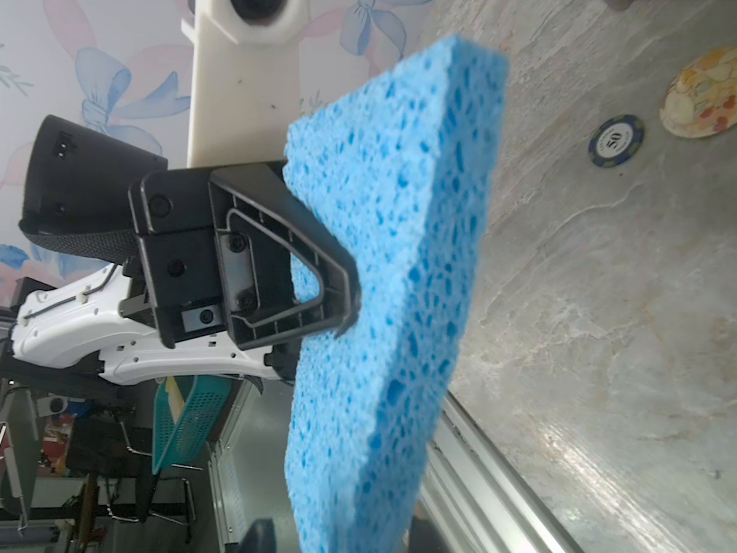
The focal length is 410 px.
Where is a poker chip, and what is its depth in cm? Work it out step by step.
Position in the image: (616, 141)
Endpoints: (606, 120), (626, 160)
Size in pixels = √((626 - 606)² + (160 - 120)²) = 45 px
True size ≈ 3.8 cm
Distance = focal length · true size / size in pixels = 410 · 3.8 / 45 = 34.6 cm
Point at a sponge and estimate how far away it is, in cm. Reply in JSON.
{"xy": [390, 288], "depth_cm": 8.5}
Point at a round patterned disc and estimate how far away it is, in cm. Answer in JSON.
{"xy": [714, 90], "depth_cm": 27.9}
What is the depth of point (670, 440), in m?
0.268
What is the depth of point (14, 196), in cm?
56.1
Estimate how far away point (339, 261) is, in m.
0.100
